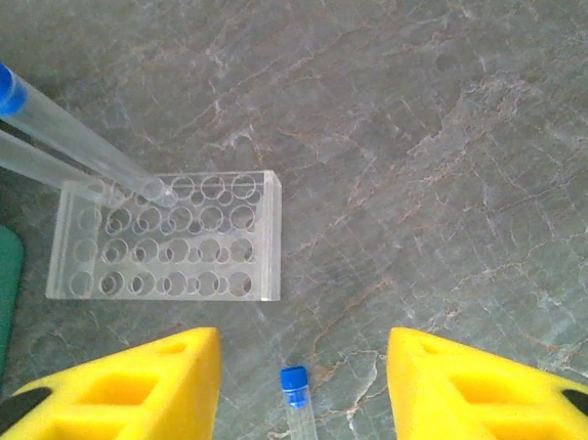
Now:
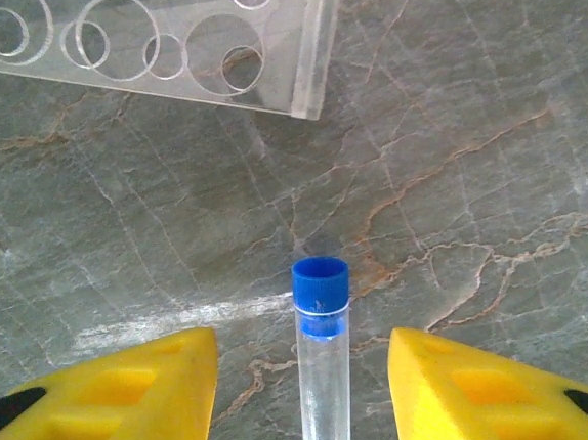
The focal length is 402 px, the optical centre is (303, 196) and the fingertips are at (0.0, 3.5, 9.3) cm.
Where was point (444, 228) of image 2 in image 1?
[351, 344]
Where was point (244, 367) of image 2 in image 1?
[264, 437]
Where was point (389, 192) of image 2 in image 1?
[321, 330]
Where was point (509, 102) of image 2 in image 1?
[365, 281]
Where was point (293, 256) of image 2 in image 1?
[282, 368]
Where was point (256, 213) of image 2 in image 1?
[263, 348]
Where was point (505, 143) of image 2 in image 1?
[369, 299]
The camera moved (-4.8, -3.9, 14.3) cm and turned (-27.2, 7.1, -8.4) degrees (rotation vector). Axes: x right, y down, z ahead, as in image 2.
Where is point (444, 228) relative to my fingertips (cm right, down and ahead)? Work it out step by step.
Same point in image 1: (351, 344)
Lens distortion: small
With the camera's turn undone = (351, 344) rotated by (27.2, -7.1, 8.4) degrees = (292, 148)
Disparity in x = 292 - 444 = -152 px
Pixels from centre = 292 - 303 = -11 px
Depth = (focal length * move right - pixels from centre * move ahead) / disparity = (402 * (-4.8) - (-11) * 14.3) / (-152) = (-1929.6 - (-157.3)) / (-152) = -1772.3 / (-152) = 11.7 cm
Right of the camera = (x - centre x) * depth / focal length = (444 - 303) * 11.7 / 402 = 4.1 cm
Down from the camera = (y - centre y) * depth / focal length = (228 - 196) * 11.7 / 402 = 0.9 cm
From the fingertips = (right, down, depth) - fingertips = (4.1, 0.9, 11.7) - (0.0, 3.5, 9.3) = (4.1, -2.6, 2.4) cm
Between the fingers? no
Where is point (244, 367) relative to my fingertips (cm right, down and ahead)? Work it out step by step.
Same point in image 1: (264, 437)
Lens distortion: small
With the camera's turn undone = (264, 437) rotated by (27.2, -7.1, 8.4) degrees = (203, 215)
Disparity in y = 215 - 367 = -152 px
Pixels from centre = 215 - 196 = 19 px
Depth = (focal length * move down - pixels from centre * move ahead) / disparity = (402 * (-3.9) - 19 * 14.3) / (-152) = (-1567.8 - 271.7) / (-152) = -1839.5 / (-152) = 12.1 cm
Right of the camera = (x - centre x) * depth / focal length = (244 - 303) * 12.1 / 402 = -1.8 cm
Down from the camera = (y - centre y) * depth / focal length = (367 - 196) * 12.1 / 402 = 5.1 cm
From the fingertips = (right, down, depth) - fingertips = (-1.8, 5.1, 12.1) - (0.0, 3.5, 9.3) = (-1.8, 1.6, 2.8) cm
Between the fingers? no
